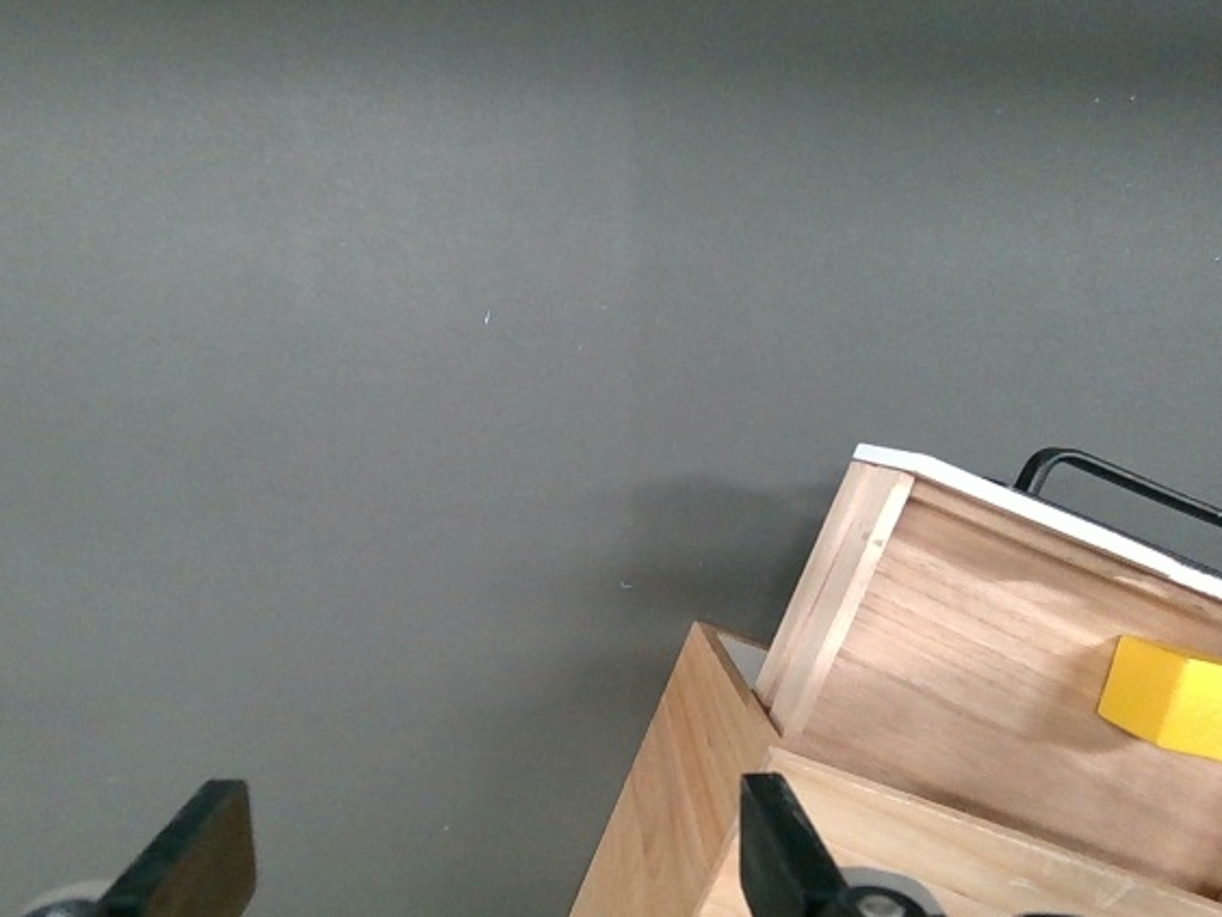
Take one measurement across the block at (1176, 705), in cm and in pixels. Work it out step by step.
True size ≈ 4.9 cm
Opposite edges: (1163, 749), (1191, 658)
Size in pixels = √((1191 - 1163)² + (749 - 658)²) = 95 px
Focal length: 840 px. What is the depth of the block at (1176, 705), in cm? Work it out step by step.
Depth = focal length · true size / size in pixels = 840 · 4.9 / 95 = 43.3 cm
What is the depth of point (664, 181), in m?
0.540
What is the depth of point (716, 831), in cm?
41.7
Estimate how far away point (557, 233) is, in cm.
54.6
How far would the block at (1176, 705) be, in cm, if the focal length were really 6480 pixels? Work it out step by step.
Depth = focal length · true size / size in pixels = 6480 · 4.9 / 95 = 334.2 cm
